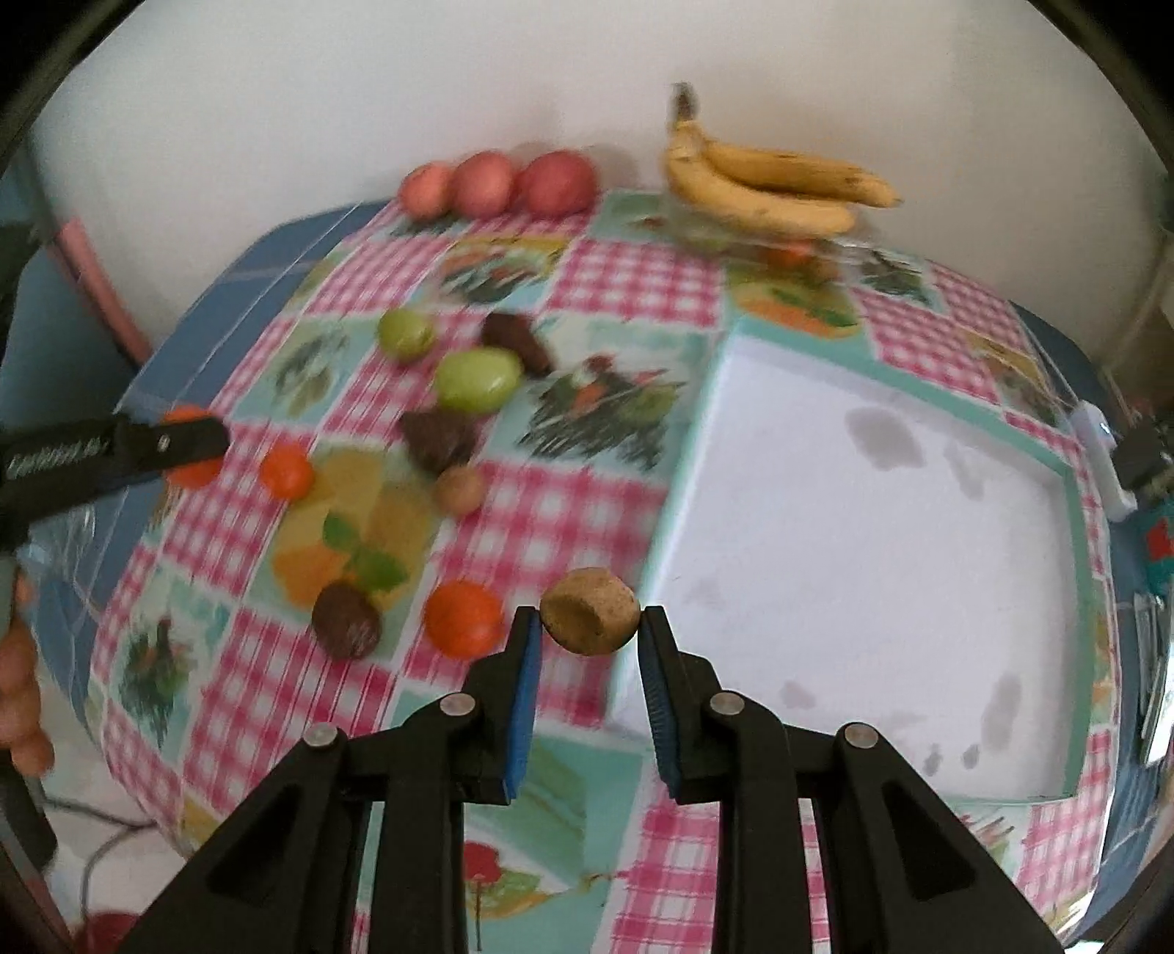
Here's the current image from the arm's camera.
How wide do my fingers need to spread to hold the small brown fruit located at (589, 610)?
2.4 cm
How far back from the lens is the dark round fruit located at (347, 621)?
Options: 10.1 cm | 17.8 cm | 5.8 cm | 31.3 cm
17.8 cm
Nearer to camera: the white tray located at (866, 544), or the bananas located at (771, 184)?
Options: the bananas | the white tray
the white tray
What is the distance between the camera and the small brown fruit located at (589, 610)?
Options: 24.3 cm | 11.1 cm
11.1 cm
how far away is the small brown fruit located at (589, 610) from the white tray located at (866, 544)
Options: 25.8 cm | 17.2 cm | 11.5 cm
17.2 cm
